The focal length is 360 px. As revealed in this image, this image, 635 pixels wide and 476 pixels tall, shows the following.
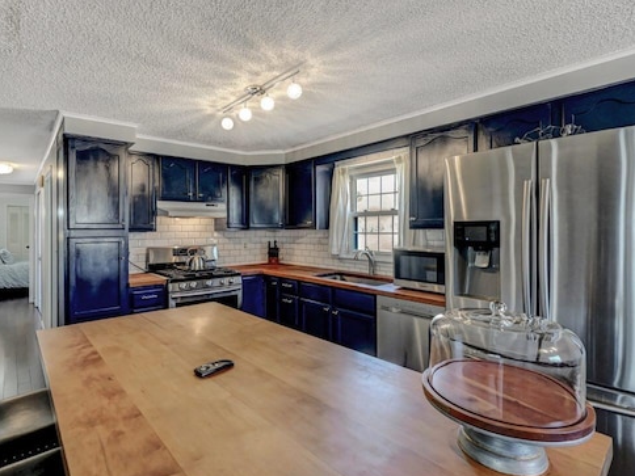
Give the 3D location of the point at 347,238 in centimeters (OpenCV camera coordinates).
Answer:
(31, -1, 415)

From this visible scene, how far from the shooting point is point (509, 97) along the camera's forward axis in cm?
265

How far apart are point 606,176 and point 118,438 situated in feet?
7.45

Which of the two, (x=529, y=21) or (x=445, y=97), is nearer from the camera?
(x=529, y=21)

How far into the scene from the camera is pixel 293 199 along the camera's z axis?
4.49 meters

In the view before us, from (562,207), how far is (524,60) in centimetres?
95

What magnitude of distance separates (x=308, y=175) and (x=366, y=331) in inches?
77.5

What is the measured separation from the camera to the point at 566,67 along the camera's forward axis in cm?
235

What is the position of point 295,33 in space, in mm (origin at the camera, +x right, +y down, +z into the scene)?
(-115, -1026, 1777)

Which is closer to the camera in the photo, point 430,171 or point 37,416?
point 37,416

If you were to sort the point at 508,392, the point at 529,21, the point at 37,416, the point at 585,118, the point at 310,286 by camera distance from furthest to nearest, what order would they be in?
the point at 310,286, the point at 585,118, the point at 529,21, the point at 37,416, the point at 508,392

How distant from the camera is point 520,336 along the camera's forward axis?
1.23 meters

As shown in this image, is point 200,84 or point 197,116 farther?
point 197,116

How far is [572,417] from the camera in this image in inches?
33.9

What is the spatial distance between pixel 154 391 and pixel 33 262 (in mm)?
6967

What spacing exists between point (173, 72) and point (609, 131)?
2.38m

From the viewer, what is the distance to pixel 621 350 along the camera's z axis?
5.98 ft

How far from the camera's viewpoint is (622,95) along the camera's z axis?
220cm

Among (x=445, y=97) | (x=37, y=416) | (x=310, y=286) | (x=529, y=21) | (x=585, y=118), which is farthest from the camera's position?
(x=310, y=286)

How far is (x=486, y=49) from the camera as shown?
209 cm

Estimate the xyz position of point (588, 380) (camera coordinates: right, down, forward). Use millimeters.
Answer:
(1312, 696, 1929)

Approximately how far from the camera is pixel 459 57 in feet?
7.12

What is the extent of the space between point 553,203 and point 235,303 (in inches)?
120
